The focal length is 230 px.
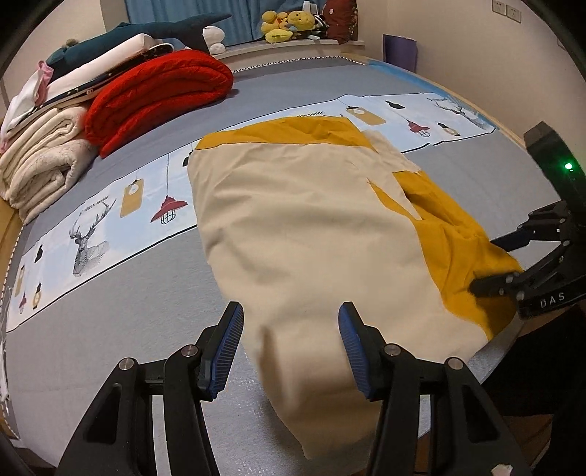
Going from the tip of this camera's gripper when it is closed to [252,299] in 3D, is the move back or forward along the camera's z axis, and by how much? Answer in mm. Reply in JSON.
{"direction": "forward", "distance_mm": 41}

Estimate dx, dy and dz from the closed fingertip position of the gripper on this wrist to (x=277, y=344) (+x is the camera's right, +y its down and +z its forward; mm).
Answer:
(-10, 34, 22)

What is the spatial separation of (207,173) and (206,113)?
0.539 metres

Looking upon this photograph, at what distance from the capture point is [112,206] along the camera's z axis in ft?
1.285

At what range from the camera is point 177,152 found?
476 millimetres

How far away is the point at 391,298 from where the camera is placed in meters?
0.162

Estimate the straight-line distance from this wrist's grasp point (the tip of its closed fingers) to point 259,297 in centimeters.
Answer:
4.7

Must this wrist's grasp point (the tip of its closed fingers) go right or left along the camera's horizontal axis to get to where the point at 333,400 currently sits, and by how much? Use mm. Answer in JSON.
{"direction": "right", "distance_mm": 28}

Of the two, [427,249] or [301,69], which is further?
[301,69]

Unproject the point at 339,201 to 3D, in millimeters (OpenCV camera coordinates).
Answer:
(43, -43, 197)

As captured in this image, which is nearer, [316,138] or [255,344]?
[255,344]

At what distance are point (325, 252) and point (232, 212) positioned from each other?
0.095 m

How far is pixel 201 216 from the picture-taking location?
0.734 feet

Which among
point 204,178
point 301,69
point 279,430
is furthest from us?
point 301,69

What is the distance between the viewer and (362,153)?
0.241m

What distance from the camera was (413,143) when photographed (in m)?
0.410

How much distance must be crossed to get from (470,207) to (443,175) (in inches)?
3.32

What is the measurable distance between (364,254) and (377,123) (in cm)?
45.1

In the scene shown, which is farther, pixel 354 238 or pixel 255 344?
pixel 354 238

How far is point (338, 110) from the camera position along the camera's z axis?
514mm

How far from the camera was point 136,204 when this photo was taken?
14.99 inches

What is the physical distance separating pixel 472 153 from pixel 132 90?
99.6cm

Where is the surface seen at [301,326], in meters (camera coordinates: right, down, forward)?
(0.007, 0.055, 0.155)

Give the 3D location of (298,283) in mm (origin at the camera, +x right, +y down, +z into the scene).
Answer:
(5, 26, 168)

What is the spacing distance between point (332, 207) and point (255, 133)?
0.140 meters

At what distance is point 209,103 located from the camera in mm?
656

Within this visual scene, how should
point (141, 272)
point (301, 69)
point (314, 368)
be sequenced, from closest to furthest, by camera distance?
point (314, 368) → point (141, 272) → point (301, 69)
